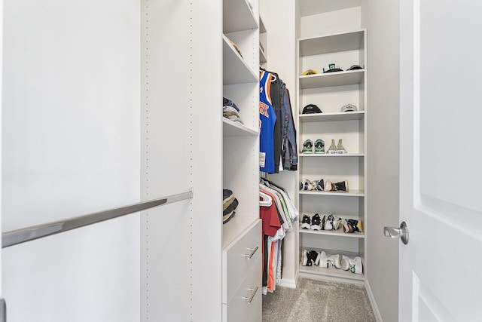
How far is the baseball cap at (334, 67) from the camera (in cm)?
250.8
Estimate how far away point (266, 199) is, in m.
1.701
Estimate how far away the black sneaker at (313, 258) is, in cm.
261.5
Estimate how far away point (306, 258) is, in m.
2.580
